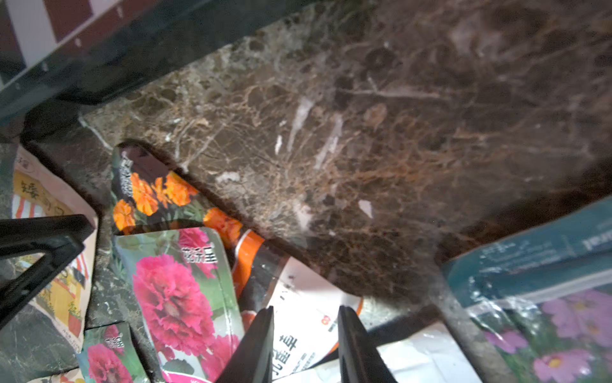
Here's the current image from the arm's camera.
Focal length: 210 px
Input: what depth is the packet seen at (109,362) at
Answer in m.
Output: I'd say 0.207 metres.
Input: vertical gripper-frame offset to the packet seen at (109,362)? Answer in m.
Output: Go 0.138 metres down.
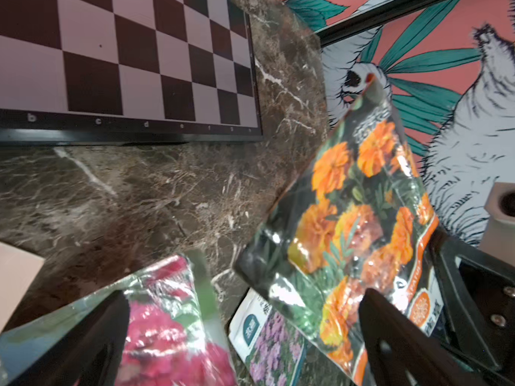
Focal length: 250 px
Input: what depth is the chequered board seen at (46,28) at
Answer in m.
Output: I'd say 0.134 metres.
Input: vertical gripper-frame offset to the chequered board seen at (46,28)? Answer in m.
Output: Go 0.085 metres up.
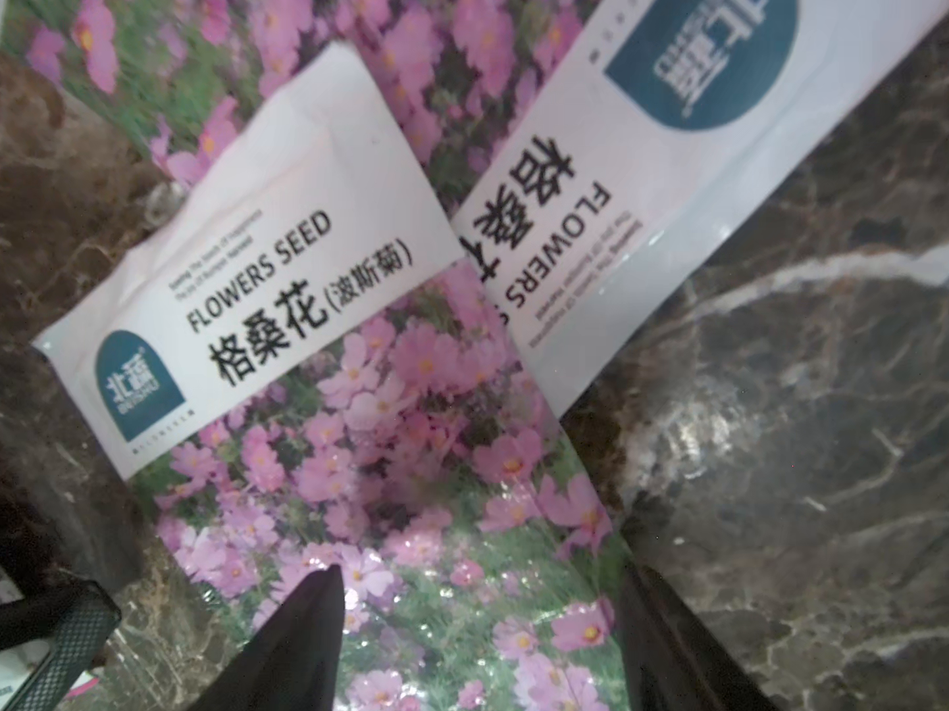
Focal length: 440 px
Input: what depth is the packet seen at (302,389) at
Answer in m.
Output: I'd say 0.100 metres.
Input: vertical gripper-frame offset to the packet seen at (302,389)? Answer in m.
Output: Go 0.034 metres up.
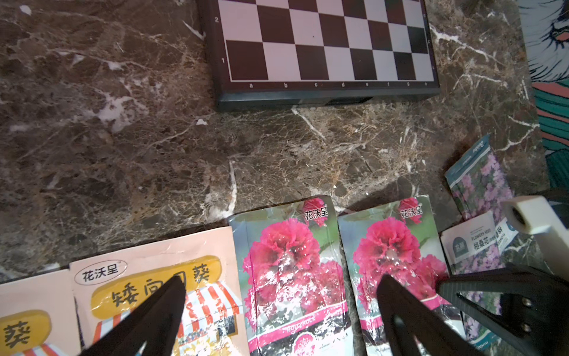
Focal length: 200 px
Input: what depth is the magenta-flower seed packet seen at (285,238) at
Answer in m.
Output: I'd say 0.194 metres.
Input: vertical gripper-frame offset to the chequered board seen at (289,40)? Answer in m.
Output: Go 0.107 metres up.
